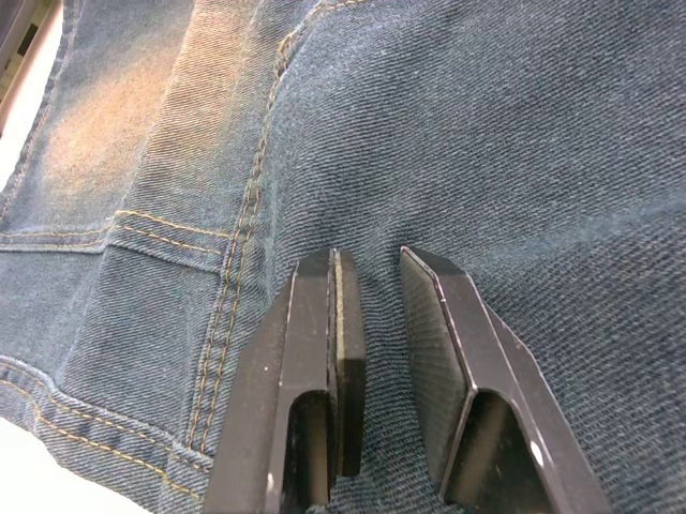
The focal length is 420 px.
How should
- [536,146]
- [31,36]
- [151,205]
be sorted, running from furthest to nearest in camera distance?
[31,36] → [151,205] → [536,146]

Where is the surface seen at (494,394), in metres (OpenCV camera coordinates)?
(0.020, 0.018, 0.053)

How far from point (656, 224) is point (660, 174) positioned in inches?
0.42

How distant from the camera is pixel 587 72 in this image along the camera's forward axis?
3.46 inches

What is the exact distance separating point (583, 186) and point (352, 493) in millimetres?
76

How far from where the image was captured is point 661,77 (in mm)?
82

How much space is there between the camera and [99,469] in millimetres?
100

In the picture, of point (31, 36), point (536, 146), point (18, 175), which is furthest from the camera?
point (31, 36)

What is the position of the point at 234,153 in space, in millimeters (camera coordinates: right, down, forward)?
(-36, -35, 143)

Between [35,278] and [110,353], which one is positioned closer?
[110,353]

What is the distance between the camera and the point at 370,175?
0.351 ft

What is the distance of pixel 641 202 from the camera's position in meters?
0.08

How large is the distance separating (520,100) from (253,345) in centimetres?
7.8

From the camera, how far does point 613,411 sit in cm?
6.5

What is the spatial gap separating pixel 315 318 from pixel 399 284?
31 millimetres

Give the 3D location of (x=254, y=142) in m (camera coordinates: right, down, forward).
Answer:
(-0.028, -0.037, 0.139)

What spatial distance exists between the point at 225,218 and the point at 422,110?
0.222 ft

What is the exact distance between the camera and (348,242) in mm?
100

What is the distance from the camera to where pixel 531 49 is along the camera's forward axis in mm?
93

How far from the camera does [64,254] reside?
157 mm

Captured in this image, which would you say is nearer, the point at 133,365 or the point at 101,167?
the point at 133,365

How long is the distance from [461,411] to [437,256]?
0.112 feet
